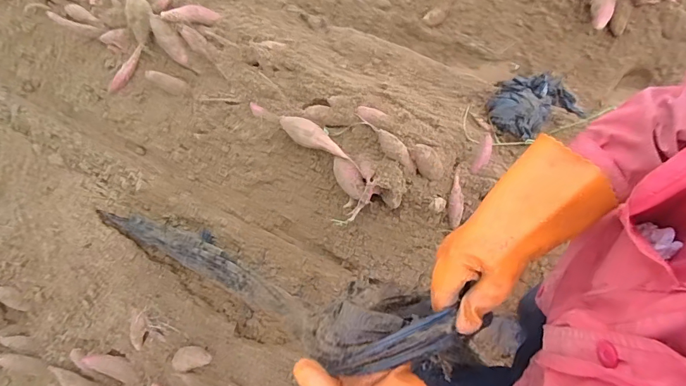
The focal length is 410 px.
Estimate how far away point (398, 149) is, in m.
1.161
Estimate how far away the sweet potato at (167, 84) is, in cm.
136.8
